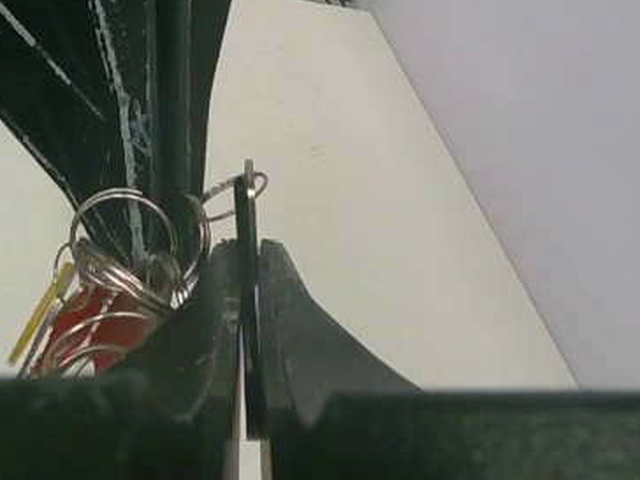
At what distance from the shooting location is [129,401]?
0.03 meters

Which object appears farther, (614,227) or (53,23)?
(614,227)

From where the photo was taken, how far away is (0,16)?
15.1 cm

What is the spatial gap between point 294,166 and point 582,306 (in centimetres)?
35.0

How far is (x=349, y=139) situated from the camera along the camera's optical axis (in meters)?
0.82

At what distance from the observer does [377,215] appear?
77.2 centimetres

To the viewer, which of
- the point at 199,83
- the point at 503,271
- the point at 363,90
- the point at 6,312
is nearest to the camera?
the point at 199,83

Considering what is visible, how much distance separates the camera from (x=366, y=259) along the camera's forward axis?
2.381ft

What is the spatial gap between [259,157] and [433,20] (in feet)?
1.17

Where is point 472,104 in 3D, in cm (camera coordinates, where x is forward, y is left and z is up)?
(87.7, -19.1, 17.2)

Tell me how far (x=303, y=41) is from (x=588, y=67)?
345 millimetres

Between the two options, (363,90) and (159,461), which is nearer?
(159,461)

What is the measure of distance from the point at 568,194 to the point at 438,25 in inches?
11.34

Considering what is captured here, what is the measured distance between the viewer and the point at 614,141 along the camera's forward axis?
0.74m

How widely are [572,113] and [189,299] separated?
0.74 meters

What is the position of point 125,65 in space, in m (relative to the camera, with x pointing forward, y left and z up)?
(0.134, 0.039, 0.035)

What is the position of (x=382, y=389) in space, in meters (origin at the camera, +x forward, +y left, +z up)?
(0.075, -0.006, -0.016)

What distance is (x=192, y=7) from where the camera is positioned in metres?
0.14

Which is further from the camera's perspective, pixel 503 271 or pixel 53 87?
pixel 503 271

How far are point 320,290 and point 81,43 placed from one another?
1.747 feet

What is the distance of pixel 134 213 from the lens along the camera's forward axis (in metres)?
0.15

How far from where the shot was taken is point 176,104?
5.60 inches

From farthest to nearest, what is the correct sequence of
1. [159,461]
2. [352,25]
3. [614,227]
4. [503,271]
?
1. [352,25]
2. [503,271]
3. [614,227]
4. [159,461]
